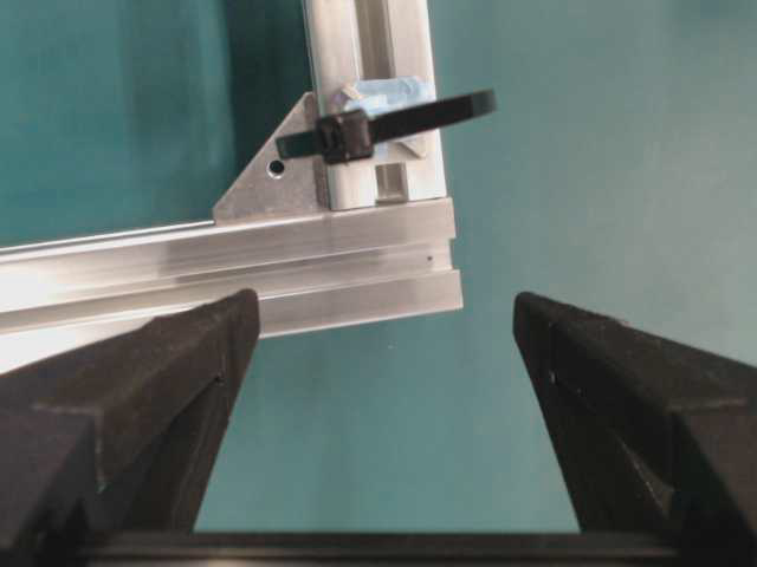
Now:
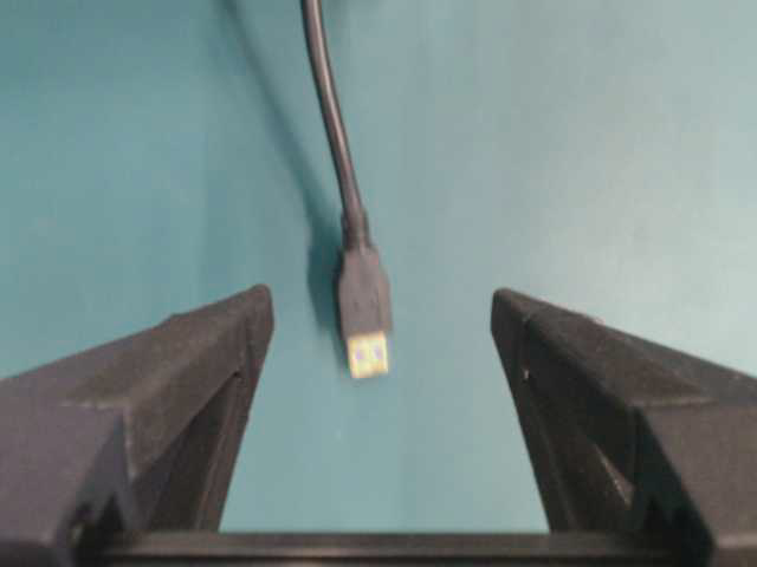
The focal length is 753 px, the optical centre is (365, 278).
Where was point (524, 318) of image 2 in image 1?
on the gripper
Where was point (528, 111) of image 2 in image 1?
hidden
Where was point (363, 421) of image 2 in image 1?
out of view
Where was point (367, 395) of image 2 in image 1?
out of view
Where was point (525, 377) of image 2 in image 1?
on the gripper
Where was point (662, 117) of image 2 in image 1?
hidden
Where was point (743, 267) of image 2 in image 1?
out of view
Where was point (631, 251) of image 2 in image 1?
hidden
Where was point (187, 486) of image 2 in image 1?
on the gripper
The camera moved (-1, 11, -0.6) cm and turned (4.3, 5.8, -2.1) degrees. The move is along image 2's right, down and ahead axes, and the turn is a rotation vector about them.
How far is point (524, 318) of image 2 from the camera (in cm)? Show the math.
Same point in image 1: it moves with the camera, so can't triangulate
Estimated depth: about 13.0 cm
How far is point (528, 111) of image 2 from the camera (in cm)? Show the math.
Same point in image 1: hidden, so can't triangulate
Estimated depth: about 24.3 cm
